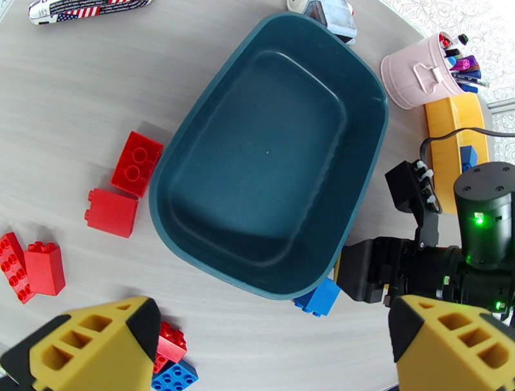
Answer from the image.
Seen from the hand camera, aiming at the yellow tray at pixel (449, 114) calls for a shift up.
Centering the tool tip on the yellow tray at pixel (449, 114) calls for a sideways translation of 0.288m right.
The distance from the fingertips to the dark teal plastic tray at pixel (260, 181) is 0.188m.
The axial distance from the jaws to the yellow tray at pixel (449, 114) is 0.292m.
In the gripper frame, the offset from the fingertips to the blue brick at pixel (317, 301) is 0.052m right, 0.136m down and 0.118m forward.
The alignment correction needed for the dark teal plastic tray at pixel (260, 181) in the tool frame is 0.006m left and 0.032m down.
